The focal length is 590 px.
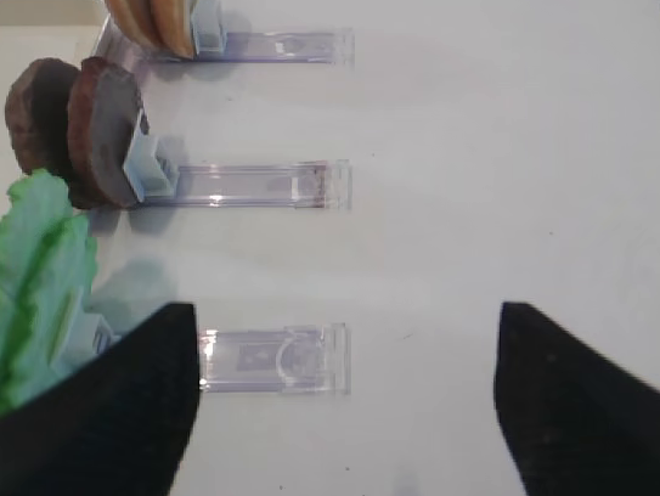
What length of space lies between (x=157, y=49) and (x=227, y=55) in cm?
5.8

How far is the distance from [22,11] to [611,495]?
0.565 m

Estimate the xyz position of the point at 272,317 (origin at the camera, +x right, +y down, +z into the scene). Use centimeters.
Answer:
(-3.3, 4.1, 35.1)

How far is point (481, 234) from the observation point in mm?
379

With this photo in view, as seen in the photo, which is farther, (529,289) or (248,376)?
(529,289)

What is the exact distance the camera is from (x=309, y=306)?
0.354 metres

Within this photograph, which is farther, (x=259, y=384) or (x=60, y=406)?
(x=259, y=384)

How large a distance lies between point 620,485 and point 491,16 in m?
0.504

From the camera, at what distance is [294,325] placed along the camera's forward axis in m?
0.348

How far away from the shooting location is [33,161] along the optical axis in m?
0.334

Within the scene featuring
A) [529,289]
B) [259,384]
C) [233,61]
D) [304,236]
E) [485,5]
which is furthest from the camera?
[485,5]

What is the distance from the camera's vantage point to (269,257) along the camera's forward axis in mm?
375

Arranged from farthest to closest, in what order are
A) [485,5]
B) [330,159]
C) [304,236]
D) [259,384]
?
1. [485,5]
2. [330,159]
3. [304,236]
4. [259,384]

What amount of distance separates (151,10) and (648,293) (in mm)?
383

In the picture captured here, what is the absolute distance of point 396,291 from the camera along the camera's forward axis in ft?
1.175

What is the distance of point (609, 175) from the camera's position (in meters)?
0.403

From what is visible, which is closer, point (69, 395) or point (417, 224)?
point (69, 395)

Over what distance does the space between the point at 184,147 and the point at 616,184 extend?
303 millimetres

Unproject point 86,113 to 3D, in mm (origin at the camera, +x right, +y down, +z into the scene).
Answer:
(-132, -73, 325)

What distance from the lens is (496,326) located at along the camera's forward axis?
344 mm

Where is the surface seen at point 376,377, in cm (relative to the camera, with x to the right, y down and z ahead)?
(2.5, 7.1, 32.9)

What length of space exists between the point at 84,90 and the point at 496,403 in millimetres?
290

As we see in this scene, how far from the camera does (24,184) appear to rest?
265 millimetres
